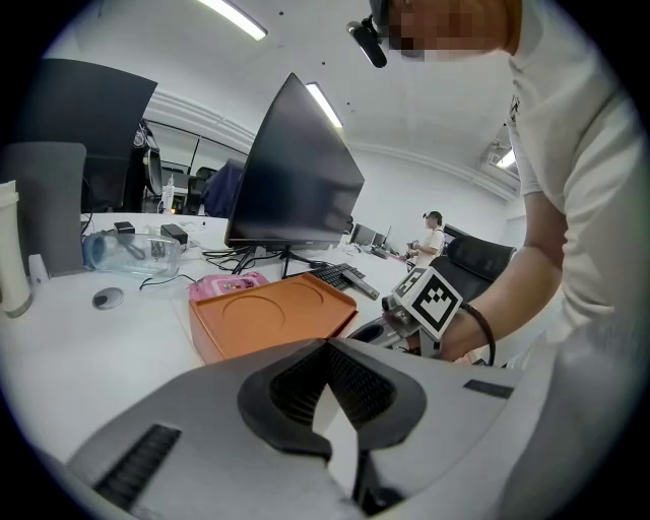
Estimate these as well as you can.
Query: I want to know how far the spot at (448, 184) is from the camera. Give it in m. Leave out the unit.
Result: 2.57
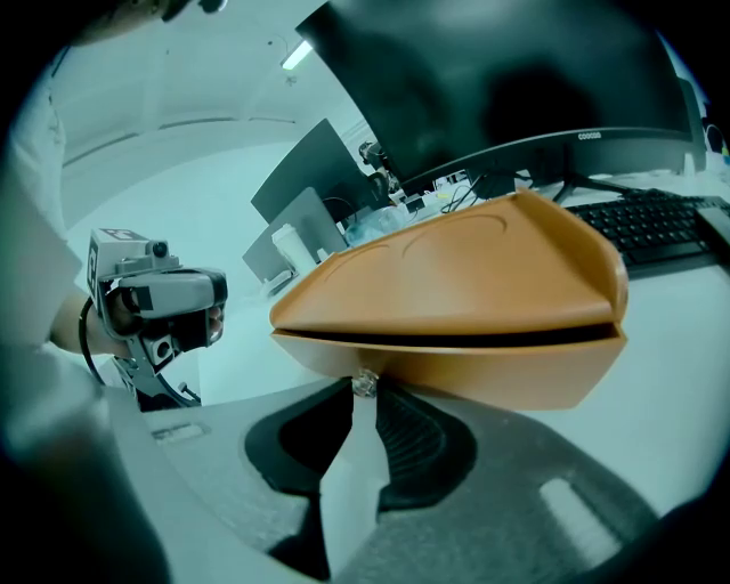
Query: I want to know how far the spot at (419, 316) is from the camera. Give it in m. Leave out the unit.
Result: 0.08
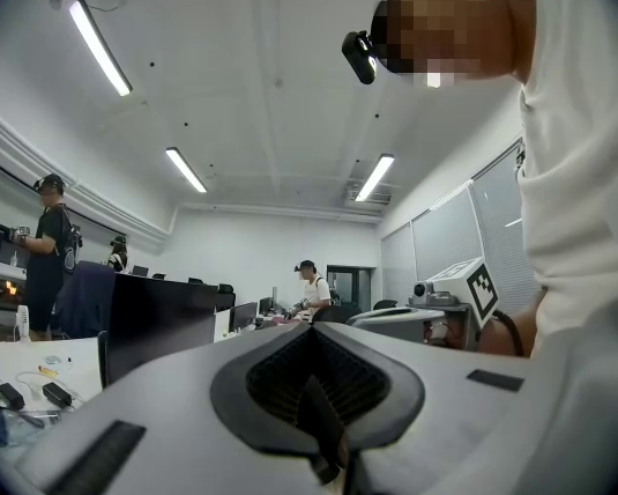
Query: I want to know how far the spot at (441, 278) is from the camera. Give it in m. Leave out the unit.
Result: 0.20
